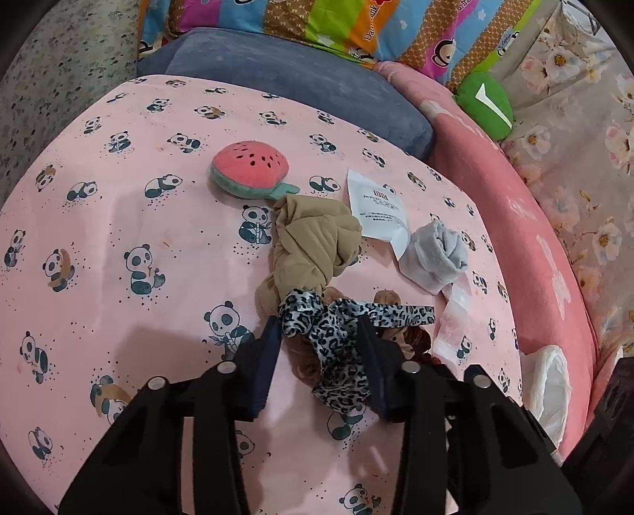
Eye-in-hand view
The leopard ribbon located at 337,349 is it farther from camera than the spot at 221,156? Return a boolean.
Answer:
False
Estimate how far from the lens the spot at 358,93 is. I need it in centimeters.
Answer:
48.1cm.
From the camera's point of view, is the spot at 239,236 or the spot at 230,142 farther away?
Answer:
The spot at 230,142.
Which is at a greater distance from the camera, the spot at 450,145 or the spot at 247,198?
Answer:
The spot at 450,145.
How far does the spot at 482,173 lie from the point of view of this shot? I need it in centimeters.
Answer:
47.9cm.
